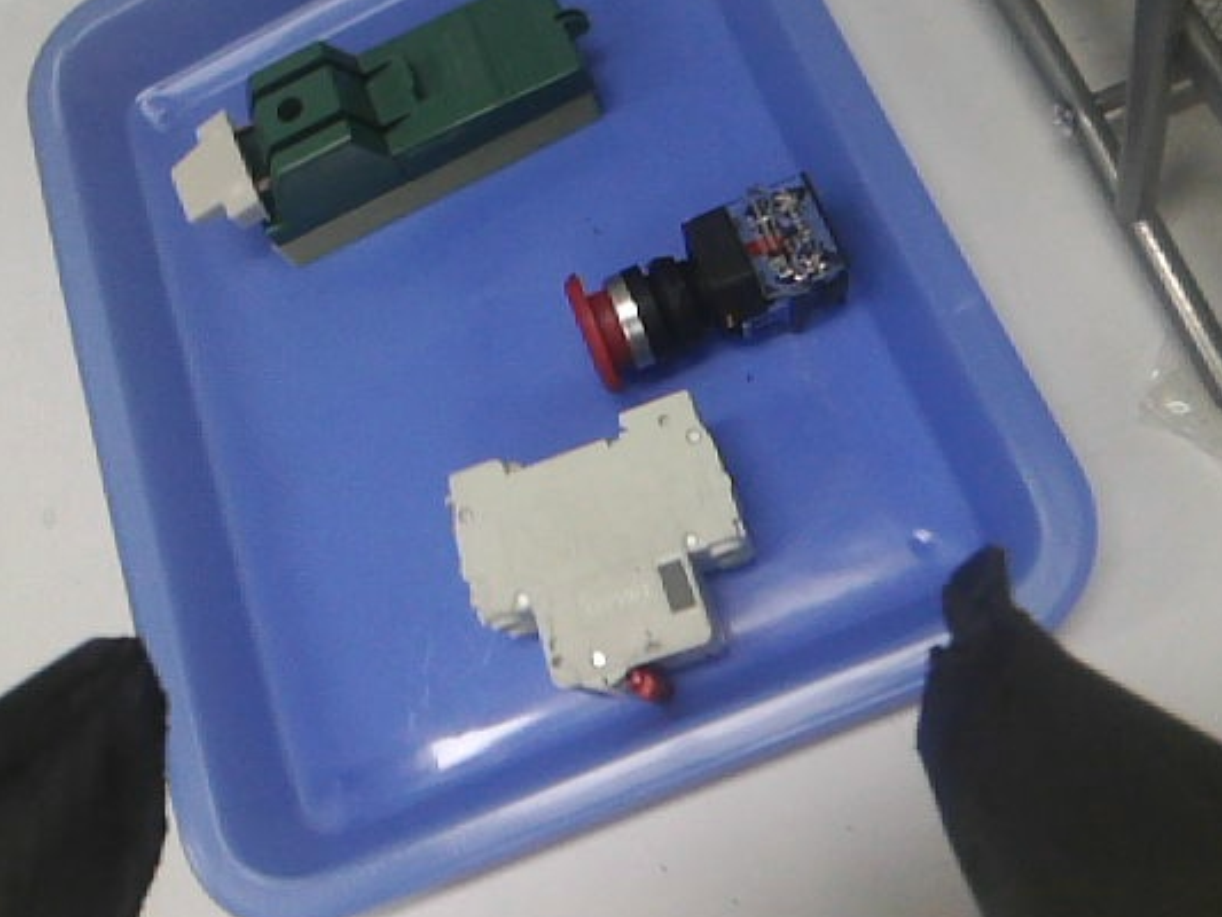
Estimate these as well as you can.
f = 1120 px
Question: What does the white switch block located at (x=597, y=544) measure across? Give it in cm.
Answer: About 7.6 cm

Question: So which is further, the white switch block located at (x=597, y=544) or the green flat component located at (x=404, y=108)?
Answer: The green flat component

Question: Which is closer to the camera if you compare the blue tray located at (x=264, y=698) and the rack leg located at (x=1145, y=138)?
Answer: The rack leg

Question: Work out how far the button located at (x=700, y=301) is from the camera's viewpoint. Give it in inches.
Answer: About 12.9 in

